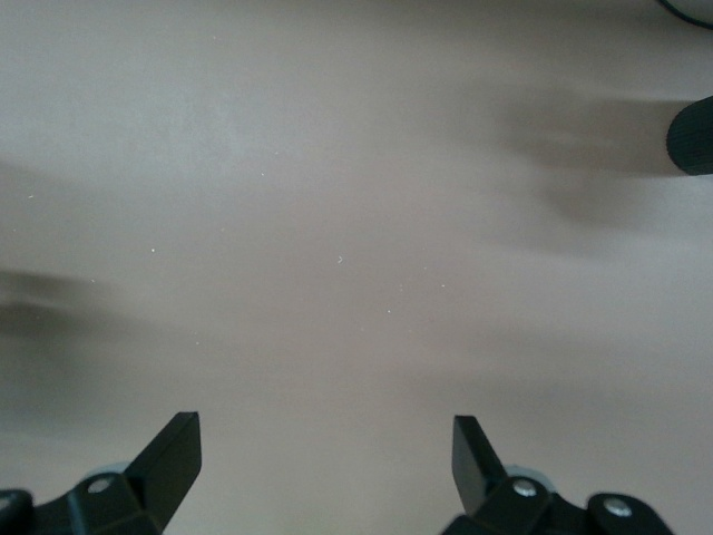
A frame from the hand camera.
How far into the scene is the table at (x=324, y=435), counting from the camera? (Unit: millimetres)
Depth: 643 millimetres.
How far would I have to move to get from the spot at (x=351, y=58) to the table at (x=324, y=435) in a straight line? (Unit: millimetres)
Roughly 533 millimetres in a straight line.
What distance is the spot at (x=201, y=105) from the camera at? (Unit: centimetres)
The depth is 57.9 centimetres.
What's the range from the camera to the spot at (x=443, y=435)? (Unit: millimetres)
636 millimetres.
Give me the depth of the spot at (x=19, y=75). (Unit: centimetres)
58.3 centimetres or so.
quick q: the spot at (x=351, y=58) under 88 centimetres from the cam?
Yep.
